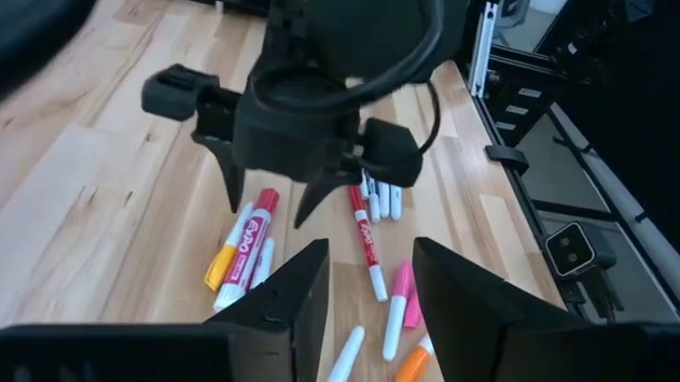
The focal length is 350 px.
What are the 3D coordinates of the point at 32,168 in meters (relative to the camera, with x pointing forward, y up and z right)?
(0.296, 0.019, -0.262)

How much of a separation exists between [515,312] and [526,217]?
390 millimetres

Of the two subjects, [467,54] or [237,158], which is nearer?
[237,158]

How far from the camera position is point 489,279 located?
3.00 inches

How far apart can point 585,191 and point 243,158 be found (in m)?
2.304

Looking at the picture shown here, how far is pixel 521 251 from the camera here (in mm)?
367

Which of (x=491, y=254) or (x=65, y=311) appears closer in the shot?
(x=65, y=311)

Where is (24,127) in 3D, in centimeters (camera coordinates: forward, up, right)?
(32.2, 5.9, -29.1)

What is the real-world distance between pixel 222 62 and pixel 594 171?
2.324 m

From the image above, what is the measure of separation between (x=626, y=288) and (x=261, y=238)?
6.176 feet

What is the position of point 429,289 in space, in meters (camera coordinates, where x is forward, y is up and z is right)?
(0.092, -0.026, 0.024)

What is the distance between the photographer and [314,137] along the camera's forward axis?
0.543 feet

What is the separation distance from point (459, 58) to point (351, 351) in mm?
555

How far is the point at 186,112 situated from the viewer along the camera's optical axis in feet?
0.695

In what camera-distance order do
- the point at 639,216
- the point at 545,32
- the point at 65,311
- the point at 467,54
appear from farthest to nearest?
the point at 545,32, the point at 639,216, the point at 467,54, the point at 65,311

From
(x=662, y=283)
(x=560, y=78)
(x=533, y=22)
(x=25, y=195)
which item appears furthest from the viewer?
(x=533, y=22)

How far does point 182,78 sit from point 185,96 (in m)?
0.015

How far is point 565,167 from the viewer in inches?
81.66

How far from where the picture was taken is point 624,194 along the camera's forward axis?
194.3 centimetres

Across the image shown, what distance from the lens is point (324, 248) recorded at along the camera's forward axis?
9.8cm

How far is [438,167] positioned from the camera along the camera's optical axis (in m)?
0.426

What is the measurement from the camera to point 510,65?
647 mm

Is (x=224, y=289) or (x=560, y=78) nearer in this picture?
(x=224, y=289)
